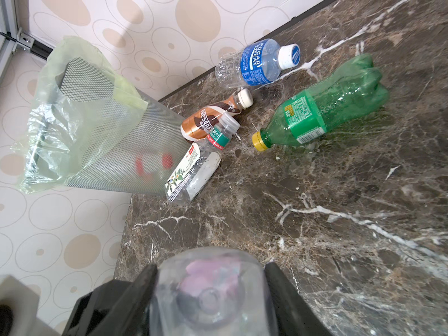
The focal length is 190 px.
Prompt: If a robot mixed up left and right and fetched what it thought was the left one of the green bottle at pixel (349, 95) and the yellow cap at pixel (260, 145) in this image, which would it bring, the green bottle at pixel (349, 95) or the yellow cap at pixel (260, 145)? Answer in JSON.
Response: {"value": "the green bottle"}

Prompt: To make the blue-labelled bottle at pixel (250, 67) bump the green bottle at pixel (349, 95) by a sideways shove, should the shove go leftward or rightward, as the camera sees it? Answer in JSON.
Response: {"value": "rightward"}

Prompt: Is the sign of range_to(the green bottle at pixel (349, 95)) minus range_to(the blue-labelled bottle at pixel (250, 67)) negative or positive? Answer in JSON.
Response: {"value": "negative"}

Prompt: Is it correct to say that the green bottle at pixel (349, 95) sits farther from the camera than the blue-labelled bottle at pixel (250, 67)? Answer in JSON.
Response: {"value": "no"}

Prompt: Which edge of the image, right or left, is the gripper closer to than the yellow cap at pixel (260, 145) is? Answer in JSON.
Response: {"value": "left"}

